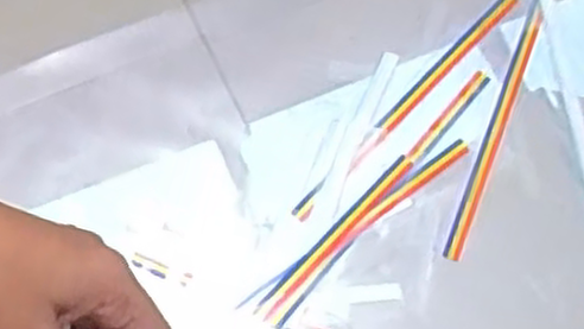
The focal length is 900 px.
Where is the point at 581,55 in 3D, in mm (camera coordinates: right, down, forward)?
(190, -72, 645)

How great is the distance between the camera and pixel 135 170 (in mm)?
557

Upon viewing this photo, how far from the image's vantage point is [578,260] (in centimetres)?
60.1

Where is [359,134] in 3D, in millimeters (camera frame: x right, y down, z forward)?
(42, -19, 597)

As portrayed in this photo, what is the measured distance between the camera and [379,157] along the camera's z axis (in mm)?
596

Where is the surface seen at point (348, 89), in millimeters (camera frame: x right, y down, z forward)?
(36, -49, 605)

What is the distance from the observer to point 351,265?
22.41 inches

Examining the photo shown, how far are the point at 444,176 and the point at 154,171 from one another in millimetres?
185

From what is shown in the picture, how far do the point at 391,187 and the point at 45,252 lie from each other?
26.3 cm

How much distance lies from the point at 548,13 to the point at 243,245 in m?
0.27

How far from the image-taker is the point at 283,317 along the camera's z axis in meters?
0.55

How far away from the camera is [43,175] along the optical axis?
0.55 meters

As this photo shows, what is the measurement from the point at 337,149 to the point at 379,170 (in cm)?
3.0

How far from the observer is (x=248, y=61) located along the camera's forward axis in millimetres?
600

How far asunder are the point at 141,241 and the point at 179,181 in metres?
0.05

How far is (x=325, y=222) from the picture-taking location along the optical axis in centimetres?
57.6

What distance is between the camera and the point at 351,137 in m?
0.59

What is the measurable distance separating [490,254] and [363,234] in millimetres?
81
